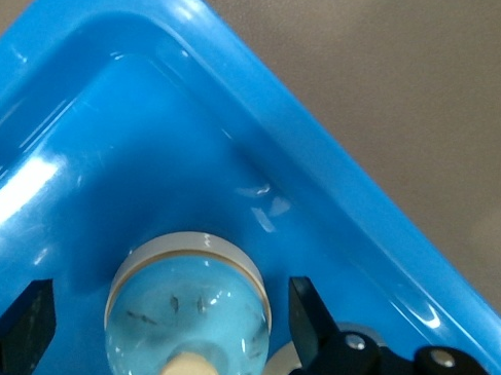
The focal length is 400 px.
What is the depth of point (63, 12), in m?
0.110
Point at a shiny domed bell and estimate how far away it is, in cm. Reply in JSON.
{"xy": [187, 311], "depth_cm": 12.7}
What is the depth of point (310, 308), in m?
0.123
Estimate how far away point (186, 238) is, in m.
0.147
